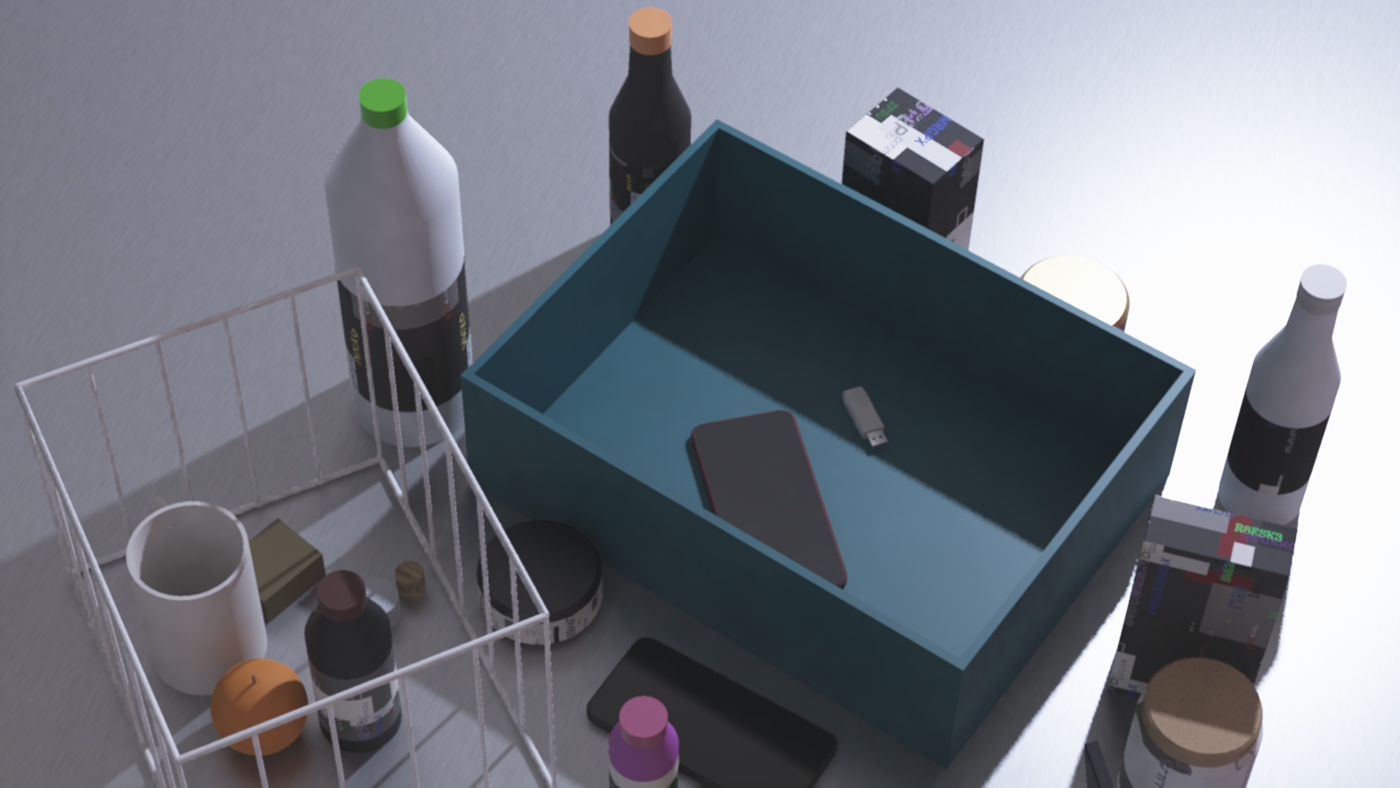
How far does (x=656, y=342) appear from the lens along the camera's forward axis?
2.002m

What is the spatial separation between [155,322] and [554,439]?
1.235 ft

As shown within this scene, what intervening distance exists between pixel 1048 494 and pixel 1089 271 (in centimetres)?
19.0

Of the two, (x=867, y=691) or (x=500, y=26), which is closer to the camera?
(x=867, y=691)

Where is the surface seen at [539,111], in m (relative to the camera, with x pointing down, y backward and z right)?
(-0.224, -2.153, -0.128)

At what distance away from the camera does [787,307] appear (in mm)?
2025

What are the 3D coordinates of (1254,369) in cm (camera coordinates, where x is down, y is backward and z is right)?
(-1.6, -181.7, 37.2)

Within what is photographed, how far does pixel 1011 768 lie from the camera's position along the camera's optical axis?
1.783 meters

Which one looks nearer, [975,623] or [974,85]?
[975,623]

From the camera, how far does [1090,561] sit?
184.9 cm

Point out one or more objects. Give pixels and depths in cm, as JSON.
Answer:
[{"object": "bottle", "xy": [400, 264], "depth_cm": 178.8}]

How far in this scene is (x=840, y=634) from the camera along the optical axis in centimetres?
175.0

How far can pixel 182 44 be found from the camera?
2193 mm

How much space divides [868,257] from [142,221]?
55.9 cm

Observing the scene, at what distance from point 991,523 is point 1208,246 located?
1.063 feet

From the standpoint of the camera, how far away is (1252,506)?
6.211 feet

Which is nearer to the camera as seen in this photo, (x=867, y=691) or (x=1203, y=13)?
(x=867, y=691)

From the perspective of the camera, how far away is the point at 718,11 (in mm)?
2228
